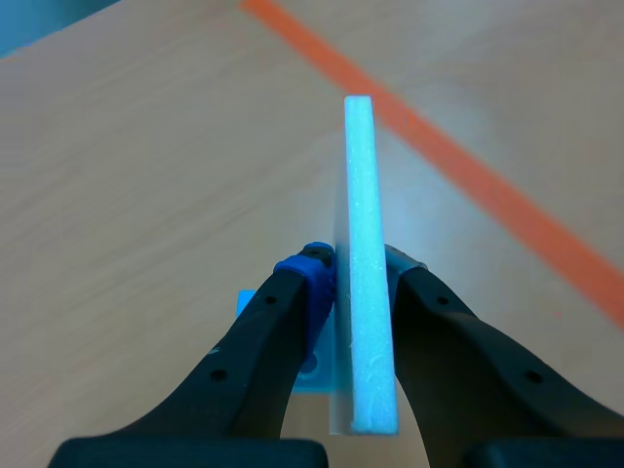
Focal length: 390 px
Prompt: Depth check: is pixel (489,258) in front of pixel (19,109) from the camera's point of view? (yes/no)
Response: Yes

Prompt: Which one is closer to the lens, pixel (257,47) or pixel (31,282), in this image?
Response: pixel (31,282)

Prompt: How far into the scene is pixel (177,360), counting from the camera in inches? Just the number.
Response: 6.8

Prompt: Determine whether pixel (222,246) is positioned at a distance of less than 14 inches from the camera. (yes/no)
Response: Yes

Prompt: how far away is pixel (205,342) from the camera in this shot
(Unit: inches) Just the number.
Response: 6.9

Prompt: Please determine how far apart pixel (257,47) and pixel (222,246) are. (Unit: inches) Just the number.
Response: 6.5

